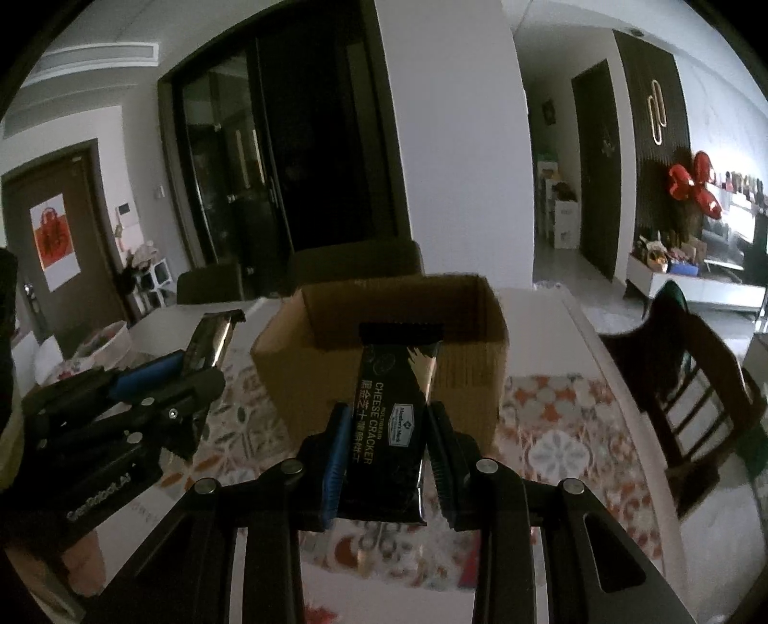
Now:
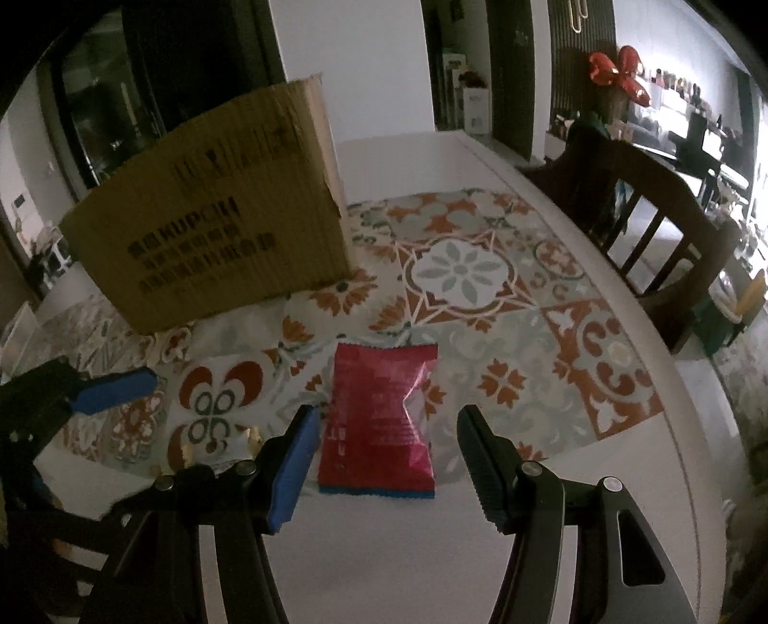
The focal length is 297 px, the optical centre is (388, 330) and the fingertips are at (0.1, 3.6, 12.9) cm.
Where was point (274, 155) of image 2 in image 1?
[473, 385]
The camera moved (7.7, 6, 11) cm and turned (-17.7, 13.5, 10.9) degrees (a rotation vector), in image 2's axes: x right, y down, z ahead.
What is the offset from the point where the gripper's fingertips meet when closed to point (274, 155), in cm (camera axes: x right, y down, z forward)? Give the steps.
Match in image 1: (473, 385)
Lens distortion: too large to triangulate
Depth ≈ 13.5 cm
Right of the camera ≈ -6.4 cm
Down from the camera ≈ -9.7 cm
From the fingertips = (right, down, depth) - fingertips = (-6.4, -9.7, 13.5) - (0.1, 3.6, 12.9) = (-6.5, -13.3, 0.6) cm
Between the fingers? no
